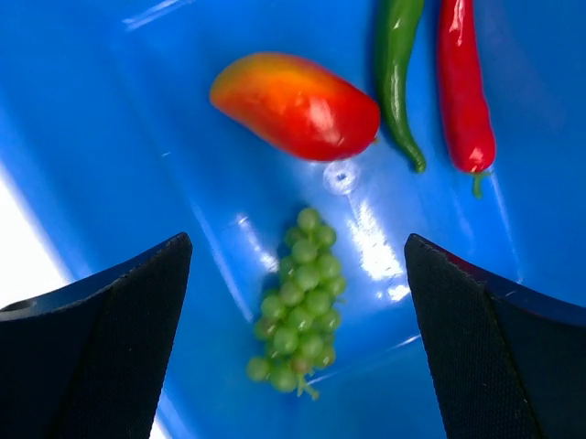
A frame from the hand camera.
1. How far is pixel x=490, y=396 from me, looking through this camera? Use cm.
About 8.5 cm.
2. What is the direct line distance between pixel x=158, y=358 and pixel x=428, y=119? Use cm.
Just about 26.1 cm.
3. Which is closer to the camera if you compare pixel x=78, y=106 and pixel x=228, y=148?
Pixel x=78, y=106 is closest.
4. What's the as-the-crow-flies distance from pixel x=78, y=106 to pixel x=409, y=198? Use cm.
It's about 24.4 cm.
